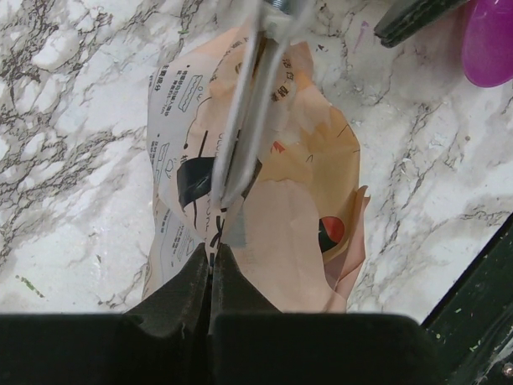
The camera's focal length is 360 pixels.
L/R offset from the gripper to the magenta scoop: 19 centimetres to the right
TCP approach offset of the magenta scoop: 17 centimetres
